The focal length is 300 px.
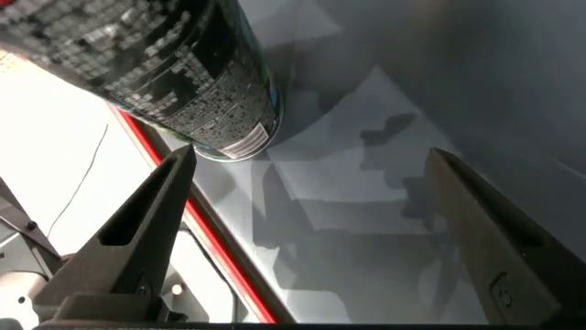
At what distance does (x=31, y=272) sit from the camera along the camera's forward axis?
1.029 feet

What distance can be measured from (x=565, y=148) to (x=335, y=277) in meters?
0.164

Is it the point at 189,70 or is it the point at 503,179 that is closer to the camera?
the point at 189,70

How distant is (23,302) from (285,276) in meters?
0.297

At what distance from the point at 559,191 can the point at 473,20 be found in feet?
0.406

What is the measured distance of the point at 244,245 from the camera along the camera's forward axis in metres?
0.193

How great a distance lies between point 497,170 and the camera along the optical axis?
187mm

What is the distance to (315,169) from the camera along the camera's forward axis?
19.8 cm

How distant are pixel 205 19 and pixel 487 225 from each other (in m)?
0.099

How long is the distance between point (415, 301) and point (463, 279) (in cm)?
3.2

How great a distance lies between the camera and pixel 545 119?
190 mm

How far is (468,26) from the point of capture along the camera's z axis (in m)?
0.204

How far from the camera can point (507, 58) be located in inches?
7.80

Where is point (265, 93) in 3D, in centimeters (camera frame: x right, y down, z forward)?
(-1.3, -3.6, 14.9)

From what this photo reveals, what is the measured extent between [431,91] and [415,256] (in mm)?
108

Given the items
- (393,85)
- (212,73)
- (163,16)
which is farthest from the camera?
(393,85)

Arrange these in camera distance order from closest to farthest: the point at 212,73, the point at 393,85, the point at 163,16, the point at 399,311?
1. the point at 163,16
2. the point at 212,73
3. the point at 399,311
4. the point at 393,85

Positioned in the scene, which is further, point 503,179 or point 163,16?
point 503,179

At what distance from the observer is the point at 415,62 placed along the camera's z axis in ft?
0.669

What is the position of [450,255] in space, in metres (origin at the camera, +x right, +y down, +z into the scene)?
(0.096, 0.055, 0.181)

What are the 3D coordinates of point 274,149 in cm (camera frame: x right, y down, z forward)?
(-1.2, -1.0, 20.2)

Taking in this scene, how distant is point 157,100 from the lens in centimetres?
9.4

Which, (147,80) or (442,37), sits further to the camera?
(442,37)
